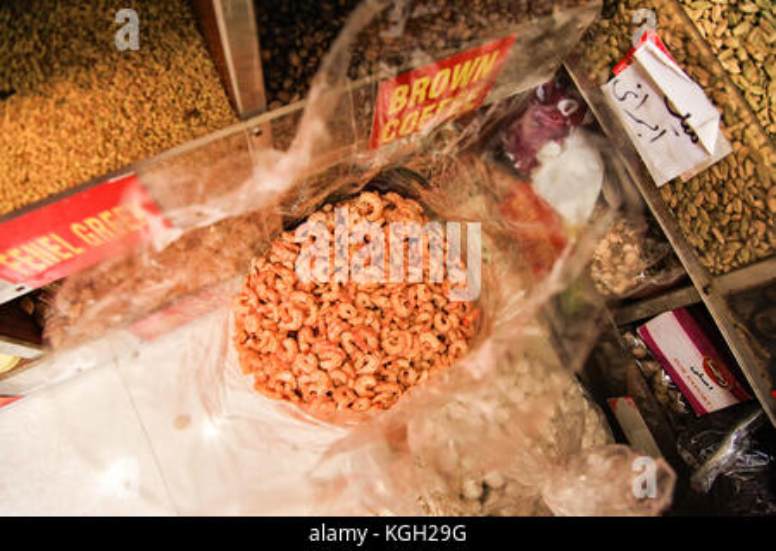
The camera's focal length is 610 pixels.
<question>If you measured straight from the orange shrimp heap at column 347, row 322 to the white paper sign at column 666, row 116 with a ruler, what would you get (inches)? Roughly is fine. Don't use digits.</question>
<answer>seventeen inches</answer>
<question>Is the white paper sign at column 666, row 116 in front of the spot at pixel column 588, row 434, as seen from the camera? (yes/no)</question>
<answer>yes</answer>
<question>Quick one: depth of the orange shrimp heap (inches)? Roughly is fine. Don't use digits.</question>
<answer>twenty-nine inches</answer>
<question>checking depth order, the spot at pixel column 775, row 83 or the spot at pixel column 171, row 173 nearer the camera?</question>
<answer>the spot at pixel column 171, row 173</answer>
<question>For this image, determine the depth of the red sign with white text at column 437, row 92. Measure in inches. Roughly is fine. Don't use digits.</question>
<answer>twenty-six inches</answer>
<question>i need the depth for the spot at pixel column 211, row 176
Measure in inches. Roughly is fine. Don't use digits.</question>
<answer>twenty-five inches</answer>
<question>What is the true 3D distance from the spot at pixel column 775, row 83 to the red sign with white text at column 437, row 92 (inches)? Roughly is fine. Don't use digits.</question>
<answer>fifteen inches</answer>
